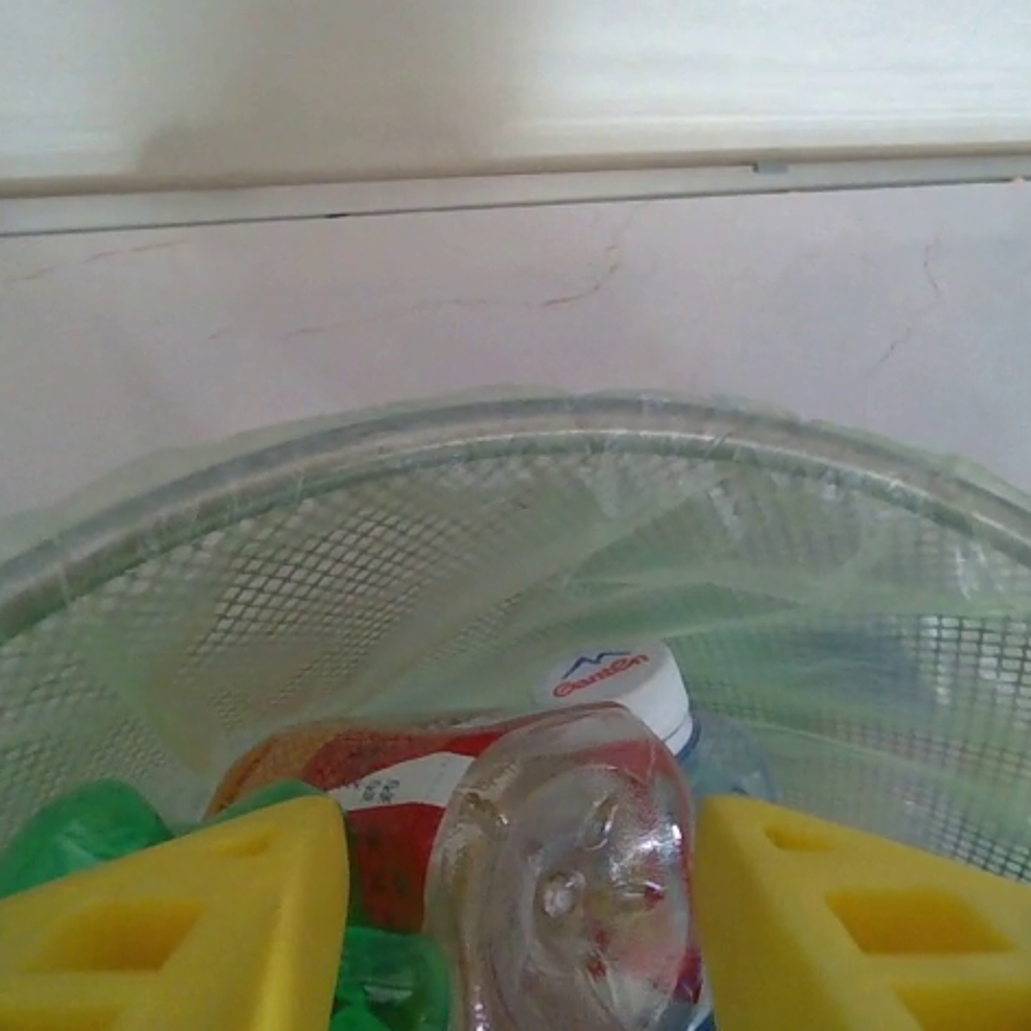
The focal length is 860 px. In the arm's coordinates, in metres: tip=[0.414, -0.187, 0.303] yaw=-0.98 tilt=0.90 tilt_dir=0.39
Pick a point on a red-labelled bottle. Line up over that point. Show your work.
Red-labelled bottle: pixel (363, 798)
Spot straight below the gripper: (461, 860)
Offset right in the image ≈ -0.015 m
Offset up in the image ≈ 0.009 m
Image right, in the arm's axes = (cos(yaw), sin(yaw)) = (cos(-0.98), sin(-0.98)) = (0.557, -0.830)
Image up, in the arm's axes = (-sin(yaw), cos(yaw)) = (0.830, 0.557)
Move = offset right × image right + offset up × image up = -0.015 × (0.557, -0.830) + 0.009 × (0.830, 0.557) = (-0.001, 0.017) m
Target = tip + move = (0.414, -0.187) + (-0.001, 0.017) = (0.413, -0.170) m
Length of the move = √((-0.001)² + 0.017²) = 0.017 m
Lined up before moving (within 0.02 m)? 0.017 < 0.02, so yes
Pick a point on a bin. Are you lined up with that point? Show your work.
Bin: pixel (464, 437)
Spot straight below the gripper: (461, 860)
Offset right in the image ≈ -0.006 m
Offset up in the image ≈ 0.050 m
Image right, in the arm's axes = (cos(yaw), sin(yaw)) = (cos(-0.98), sin(-0.98)) = (0.557, -0.830)
Image up, in the arm's axes = (-sin(yaw), cos(yaw)) = (0.830, 0.557)
Move = offset right × image right + offset up × image up = -0.006 × (0.557, -0.830) + 0.050 × (0.830, 0.557) = (0.038, 0.033) m
Target = tip + move = (0.414, -0.187) + (0.038, 0.033) = (0.452, -0.154) m
Length of the move = √(0.038² + 0.033²) = 0.050 m
Lined up (within 0.02 m)? 0.050 ≥ 0.02, so no
